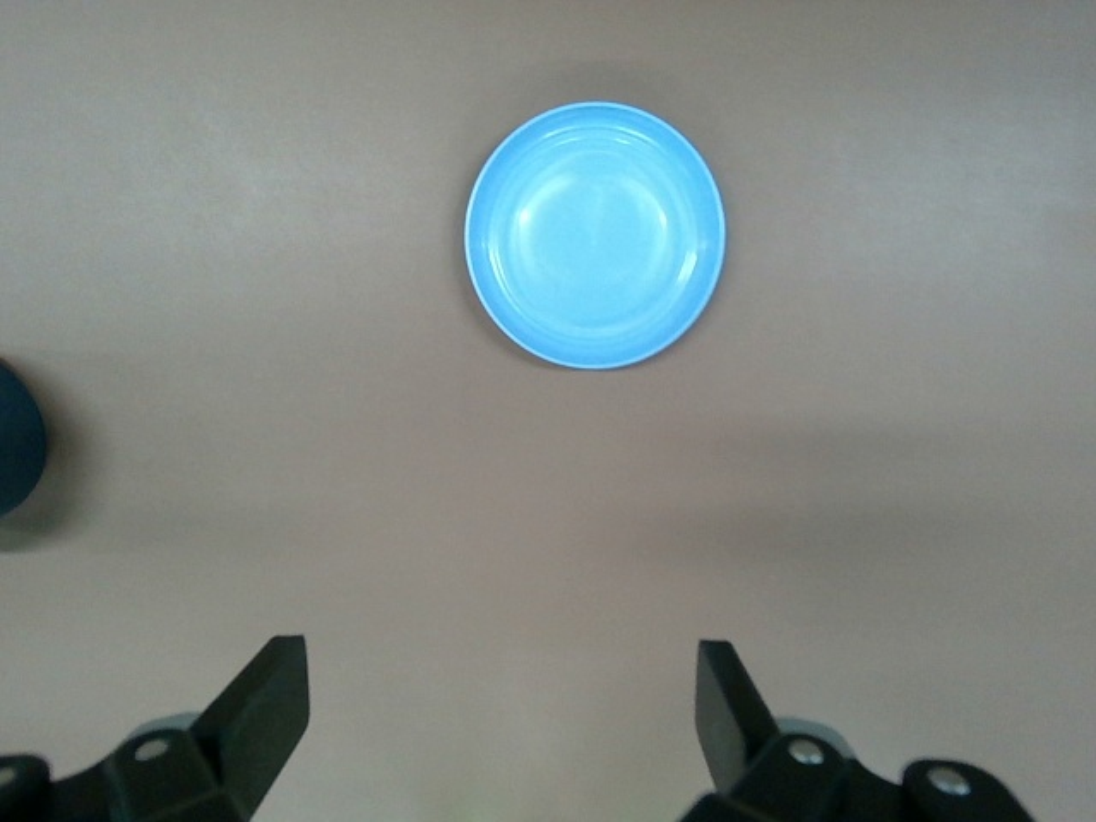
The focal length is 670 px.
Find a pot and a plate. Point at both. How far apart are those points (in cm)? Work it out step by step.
Pot: pixel (23, 435), depth ≈ 53.6 cm
Plate: pixel (593, 233), depth ≈ 52.6 cm
Offset in the image plane ≈ 49.2 cm
Depth offset = 53.6 − 52.6 = 1.0 cm
Distance = √(offset in the image plane² + depth offset²) = √(49.2² + 1.0²) = 49.2 cm
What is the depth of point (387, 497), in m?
0.575
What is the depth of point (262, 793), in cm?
12.4
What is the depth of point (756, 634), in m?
0.600
